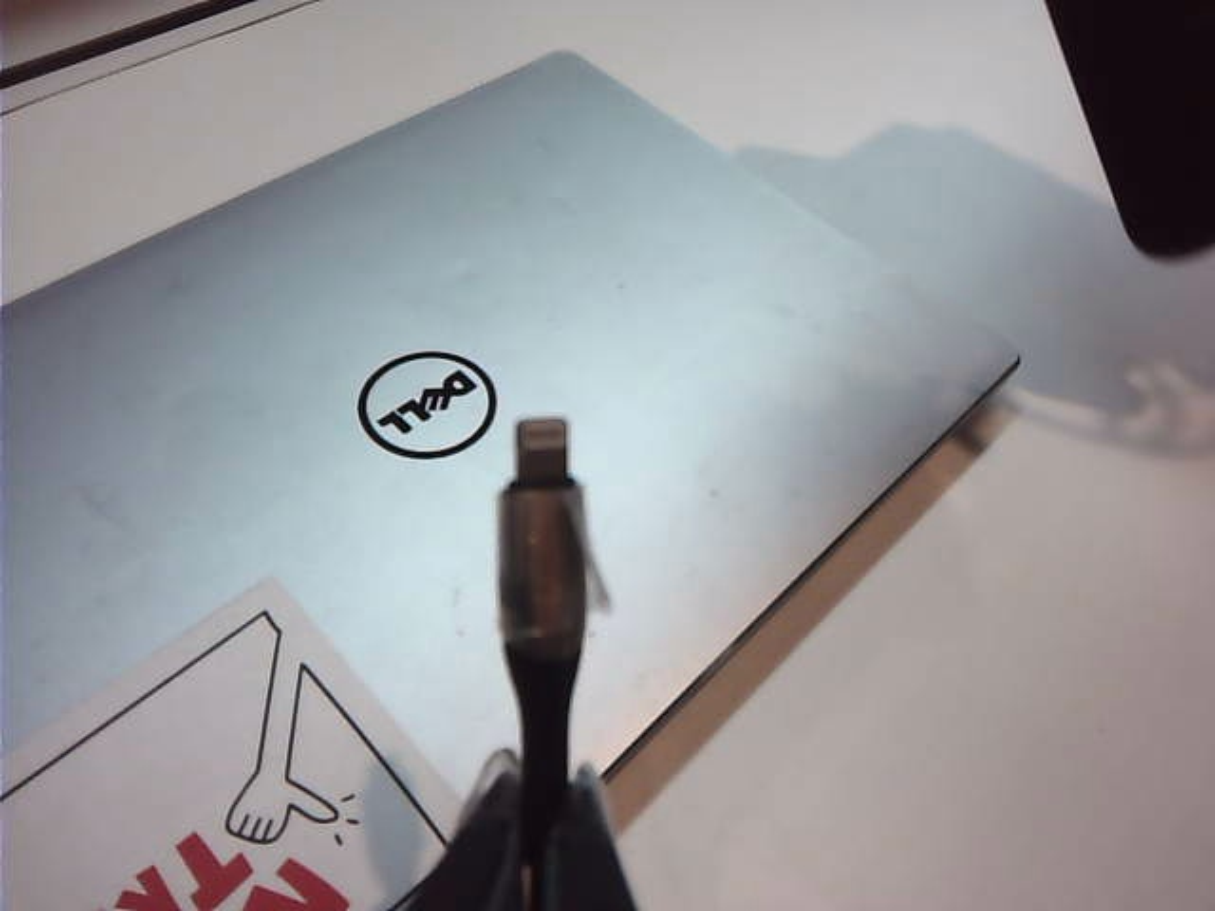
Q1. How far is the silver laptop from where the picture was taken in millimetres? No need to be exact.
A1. It's about 259 millimeters away.

